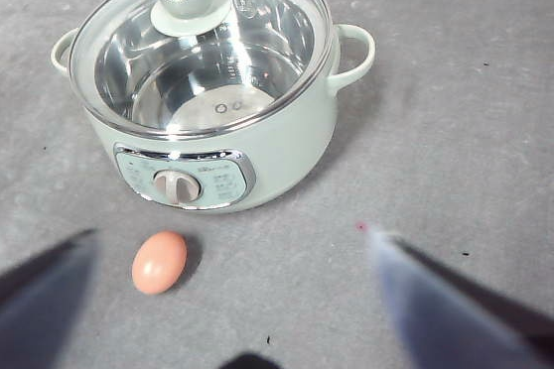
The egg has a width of 4.3 cm.
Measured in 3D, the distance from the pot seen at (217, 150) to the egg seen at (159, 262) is 11.8 cm.
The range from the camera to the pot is 34.5 cm.
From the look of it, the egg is 38.6 cm from the camera.
